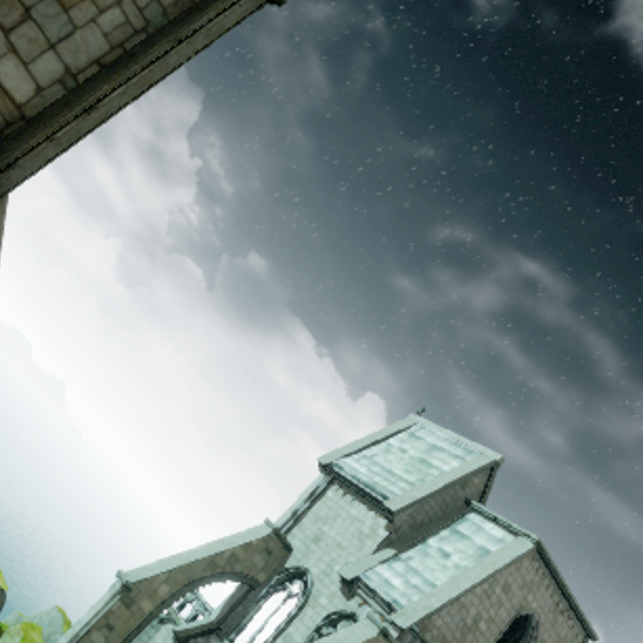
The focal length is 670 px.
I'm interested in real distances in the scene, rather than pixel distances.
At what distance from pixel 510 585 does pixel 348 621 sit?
650cm

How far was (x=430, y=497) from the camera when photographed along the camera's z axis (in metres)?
31.5

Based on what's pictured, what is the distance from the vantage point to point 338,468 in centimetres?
3396

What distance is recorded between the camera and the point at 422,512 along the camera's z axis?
31.5 m

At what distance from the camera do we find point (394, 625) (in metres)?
27.2

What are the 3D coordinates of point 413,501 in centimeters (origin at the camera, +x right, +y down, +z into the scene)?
(344, 712, 3092)

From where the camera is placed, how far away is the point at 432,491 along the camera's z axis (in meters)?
31.5

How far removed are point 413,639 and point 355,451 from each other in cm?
959

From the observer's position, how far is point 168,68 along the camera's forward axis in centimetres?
880

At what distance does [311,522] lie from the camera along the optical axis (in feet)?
108

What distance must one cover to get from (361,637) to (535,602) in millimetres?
8876

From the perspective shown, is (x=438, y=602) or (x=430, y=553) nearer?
(x=438, y=602)

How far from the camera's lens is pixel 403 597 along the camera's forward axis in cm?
2814

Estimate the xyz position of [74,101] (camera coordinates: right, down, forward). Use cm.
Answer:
(-321, -287, 798)

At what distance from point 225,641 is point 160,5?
27617 millimetres

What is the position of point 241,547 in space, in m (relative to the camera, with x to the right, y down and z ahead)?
(-3.73, 9.36, 30.65)

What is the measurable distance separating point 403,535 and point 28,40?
2733 centimetres

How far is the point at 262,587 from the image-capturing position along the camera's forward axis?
31.5 metres

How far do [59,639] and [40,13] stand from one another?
26139 mm
